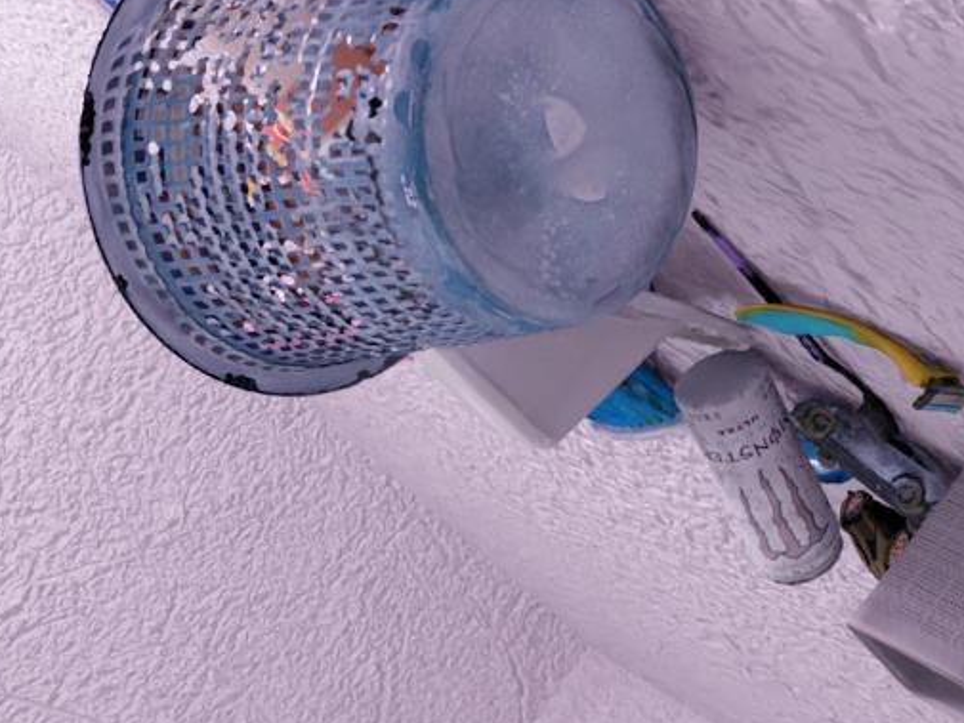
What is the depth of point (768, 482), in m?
1.029
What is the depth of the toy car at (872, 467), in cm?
99.7
